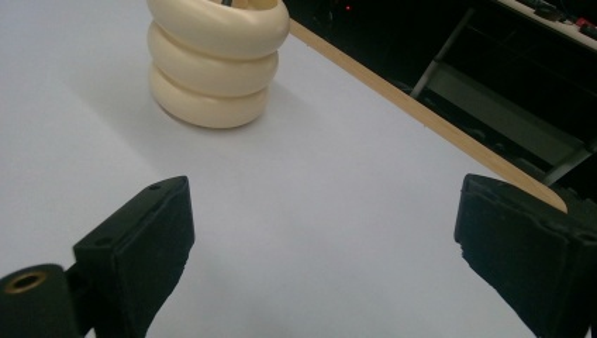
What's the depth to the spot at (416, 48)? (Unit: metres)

1.702 m

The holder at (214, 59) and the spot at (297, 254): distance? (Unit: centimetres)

14.5 cm

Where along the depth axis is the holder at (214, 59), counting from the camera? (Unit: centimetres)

21.3 cm

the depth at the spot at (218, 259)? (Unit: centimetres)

18.6 cm

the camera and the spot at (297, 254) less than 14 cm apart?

no

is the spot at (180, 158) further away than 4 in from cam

yes

